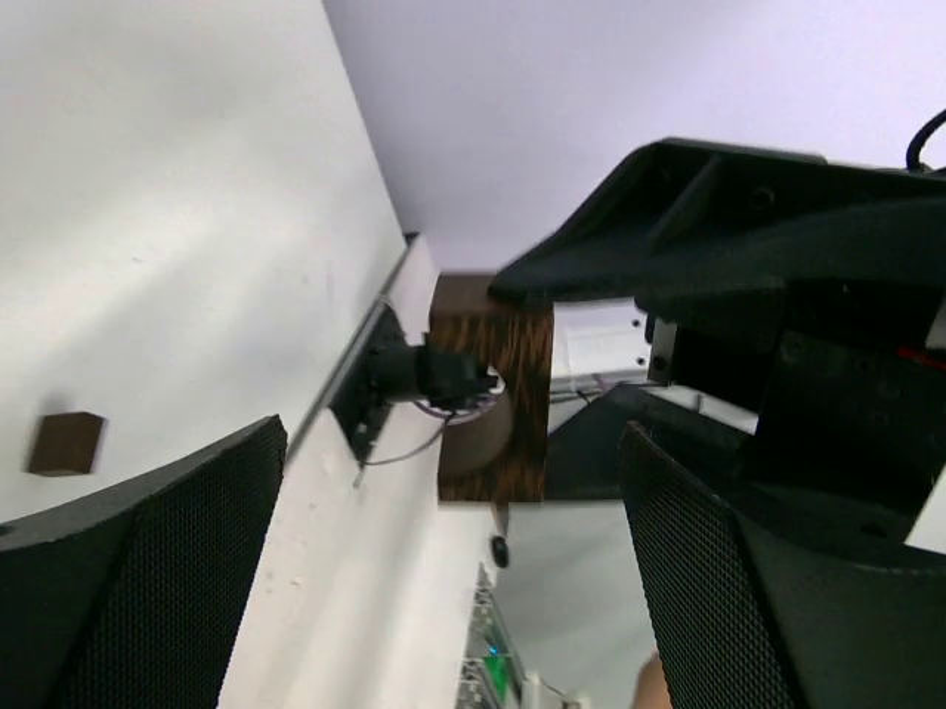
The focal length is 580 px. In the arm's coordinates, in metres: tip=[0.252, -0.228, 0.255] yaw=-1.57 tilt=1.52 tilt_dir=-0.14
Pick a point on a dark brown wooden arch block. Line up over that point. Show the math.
Dark brown wooden arch block: at (491, 454)
Spot straight below the gripper: (447, 426)
Error right in the image ~ 0.013 m
Error up in the image ~ -0.004 m
Image right, in the arm's axes = (cos(yaw), sin(yaw)) = (cos(-1.57), sin(-1.57)) = (0.001, -1.000)
Image up, in the arm's axes = (-sin(yaw), cos(yaw)) = (1.000, 0.001)
Move = error right * image right + error up * image up = 0.013 * (0.001, -1.000) + (-0.004) * (1.000, 0.001) = (-0.004, -0.013) m
Target = tip + move = (0.252, -0.228) + (-0.004, -0.013) = (0.248, -0.241) m
Length of the move = sqrt((-0.004)**2 + (-0.013)**2) = 0.014 m
Lined up before moving (within 0.02 m)? 0.014 < 0.02, so yes
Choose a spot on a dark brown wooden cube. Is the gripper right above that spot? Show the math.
Dark brown wooden cube: at (67, 436)
Spot straight below the gripper: (447, 426)
Error right in the image ~ 0.056 m, after correcting for the viewing angle (in raw pixels, the point is left of the landing spot)
Error up in the image ~ 0.049 m
Image right, in the arm's axes = (cos(yaw), sin(yaw)) = (cos(-1.57), sin(-1.57)) = (0.001, -1.000)
Image up, in the arm's axes = (-sin(yaw), cos(yaw)) = (1.000, 0.001)
Move = error right * image right + error up * image up = 0.056 * (0.001, -1.000) + 0.049 * (1.000, 0.001) = (0.049, -0.056) m
Target = tip + move = (0.252, -0.228) + (0.049, -0.056) = (0.301, -0.284) m
Length of the move = sqrt(0.049**2 + (-0.056)**2) = 0.074 m
Lined up (within 0.02 m)? 0.074 >= 0.02, so no
